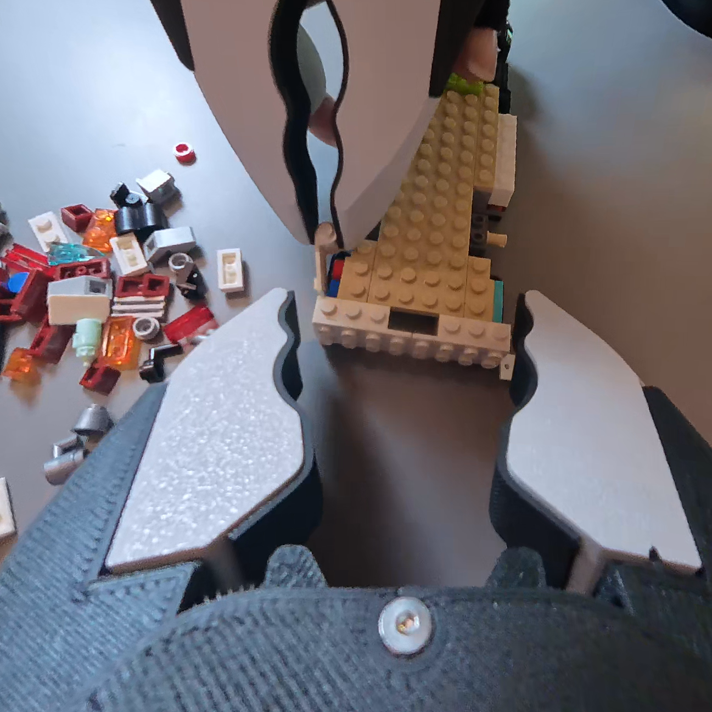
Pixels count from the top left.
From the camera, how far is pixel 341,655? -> About 5.0 centimeters from the camera.
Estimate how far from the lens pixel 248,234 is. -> Close to 17.5 centimeters.
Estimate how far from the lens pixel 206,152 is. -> Its depth is about 18.8 centimeters.
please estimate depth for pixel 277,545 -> Approximately 7.5 centimeters.
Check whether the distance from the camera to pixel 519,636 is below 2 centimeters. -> No.
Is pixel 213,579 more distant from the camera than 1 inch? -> Yes.
